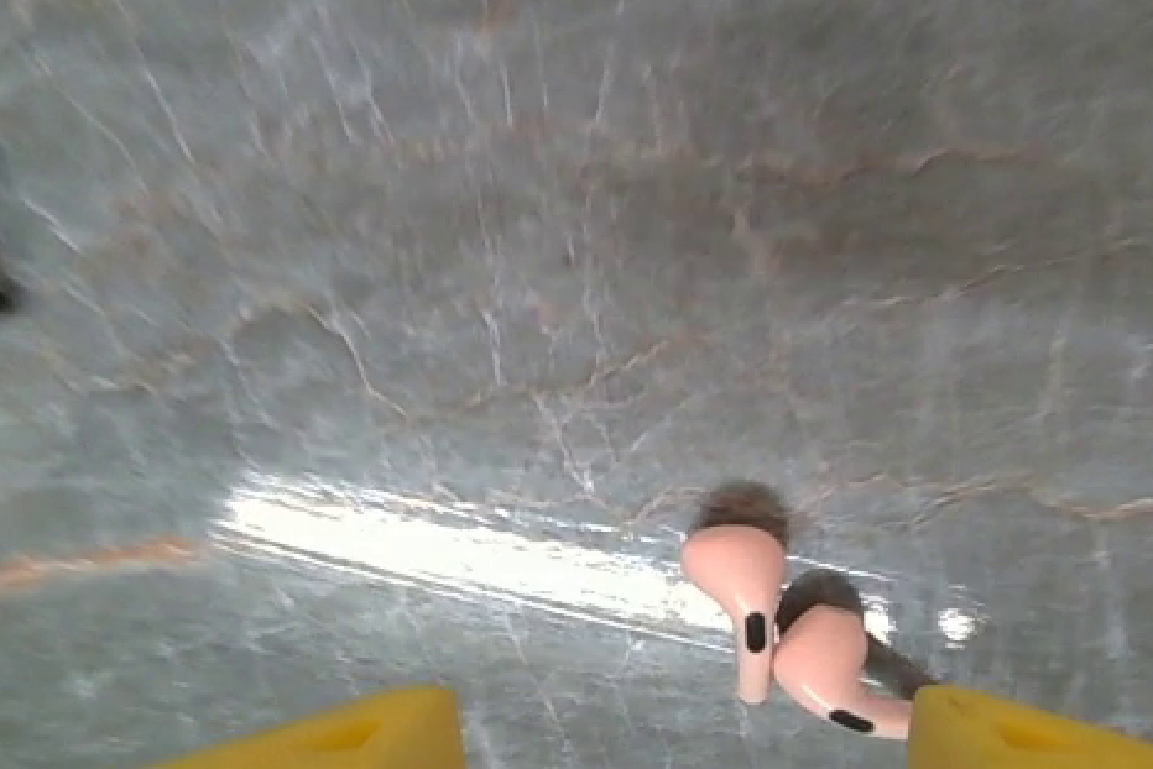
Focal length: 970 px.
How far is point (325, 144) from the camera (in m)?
0.152
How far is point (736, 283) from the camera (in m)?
0.148
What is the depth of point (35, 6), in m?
0.152
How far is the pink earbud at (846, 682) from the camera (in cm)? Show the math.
Real span ≈ 1.4 cm
Edge pixels: (829, 717), (868, 640)
Span in the image = √((868 − 829)² + (717 − 640)²) = 86 px
Distance from the camera = focal length × real span / span in the image = 970 × 1.4 / 86 = 15.8 cm
